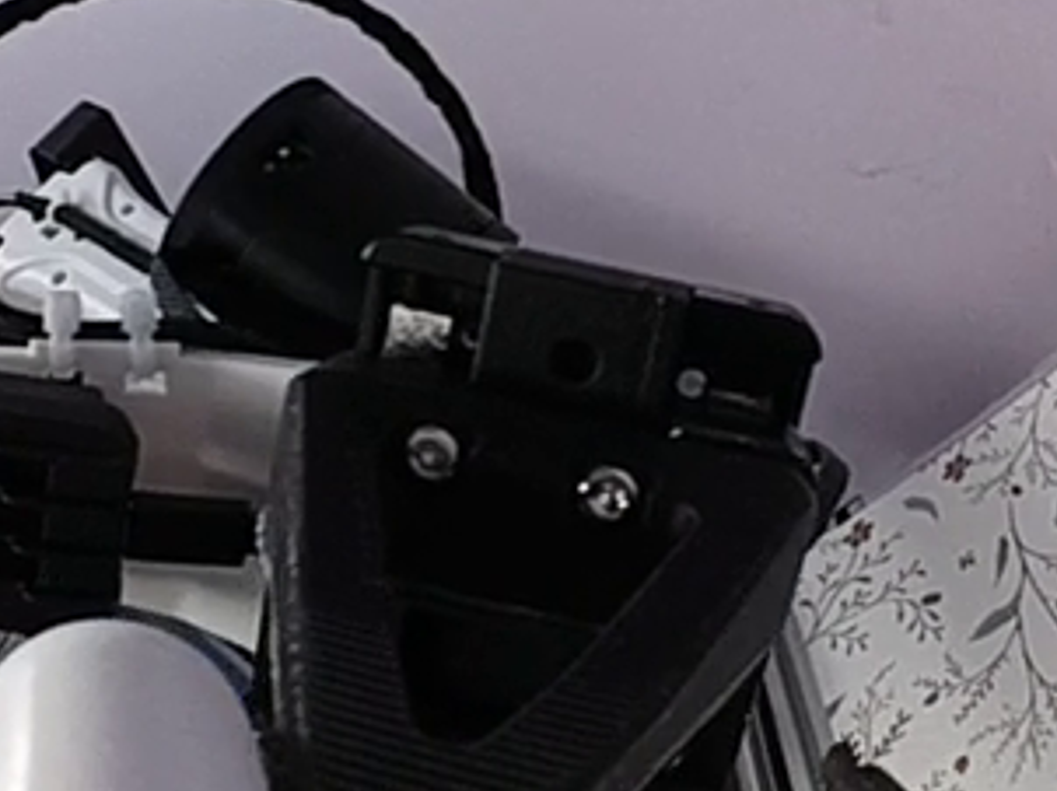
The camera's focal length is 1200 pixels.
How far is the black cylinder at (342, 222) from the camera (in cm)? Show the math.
Physical size ≈ 5.0 cm
Endpoints: (254, 333), (405, 144)
Apparent size = √((405 − 254)² + (333 − 144)²) = 242 px
Distance = focal length × physical size ÷ apparent size = 1200 × 5.0 ÷ 242 = 24.8 cm
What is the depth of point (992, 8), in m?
0.60
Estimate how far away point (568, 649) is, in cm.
12.6
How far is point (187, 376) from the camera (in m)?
0.18
